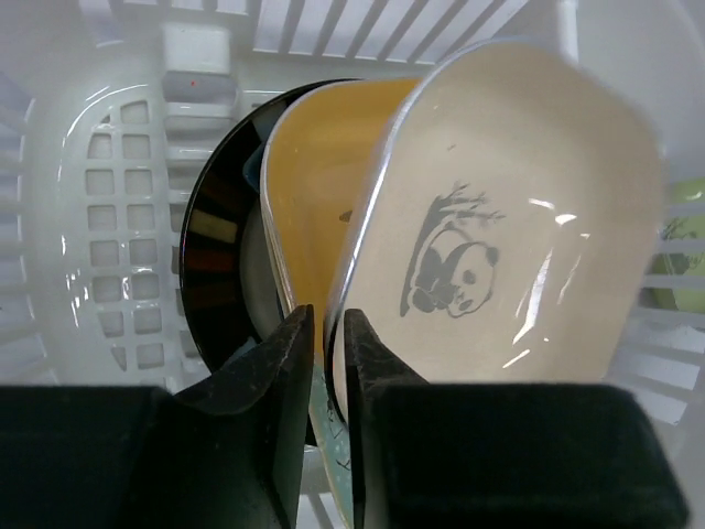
When the yellow plate seen at 314,176 and the pale green dish seen at 681,237 are compared by distance to the camera, the closer is the yellow plate.
distance from the black-rimmed plate seen at 215,243 to the pale green dish seen at 681,237 is roughly 27.5 cm
Ranking the cream panda plate seen at 518,220 and the spot at pixel 122,148 by depth, the farther comes out as the spot at pixel 122,148.
The z-distance from the camera to the spot at pixel 188,376 is 27.5 cm.
Taking depth into account, the spot at pixel 188,376 and the yellow plate seen at 314,176 are 16.0 cm apart.
